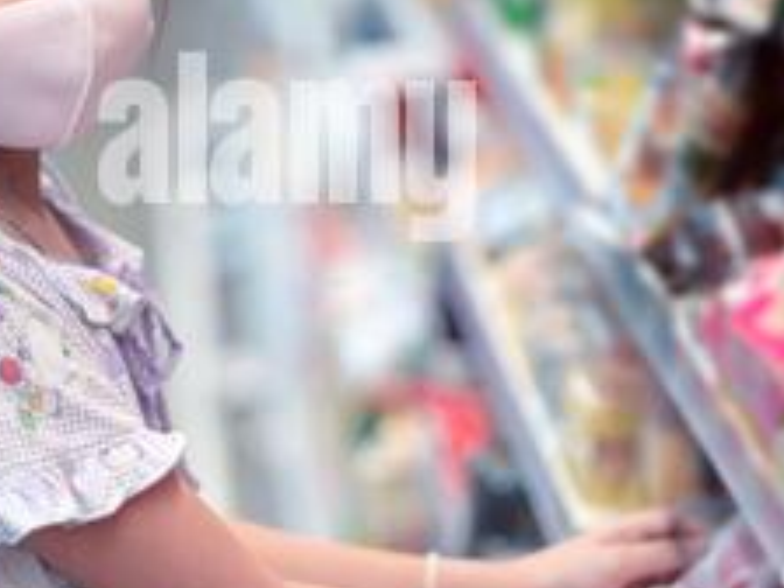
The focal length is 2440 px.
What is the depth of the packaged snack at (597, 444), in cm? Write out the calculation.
Edge pixels: (602, 359), (602, 508)
Real size ≈ 13.3 cm
Apparent size = 508 - 359 = 149 px
Depth = focal length · real size / apparent size = 2440 · 13.3 / 149 = 217.8 cm
